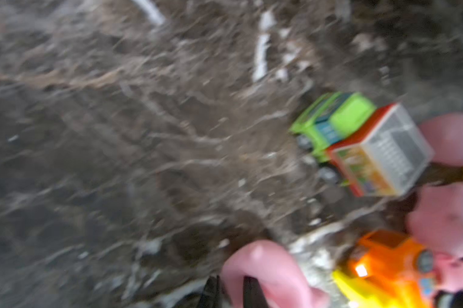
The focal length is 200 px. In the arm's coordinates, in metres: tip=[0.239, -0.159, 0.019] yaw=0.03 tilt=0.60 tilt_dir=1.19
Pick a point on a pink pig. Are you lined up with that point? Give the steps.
Pink pig: at (263, 260)
Going straight down, the gripper lands at: (233, 285)
Gap right in the picture: about 0.009 m
Gap up in the picture: about 0.014 m
Picture right, in the arm's axes = (cos(yaw), sin(yaw)) = (cos(0.03), sin(0.03)) = (1.000, 0.030)
Picture up, in the arm's axes = (-sin(yaw), cos(yaw)) = (-0.030, 1.000)
Move = gap right * picture right + gap up * picture up = 0.009 * (1.000, 0.030) + 0.014 * (-0.030, 1.000) = (0.009, 0.014) m
Goal = tip + move = (0.239, -0.159) + (0.009, 0.014) = (0.248, -0.145) m
Distance to move = sqrt(0.009^2 + 0.014^2) = 0.017 m
Lined up (within 0.02 m)? 0.017 < 0.02, so yes
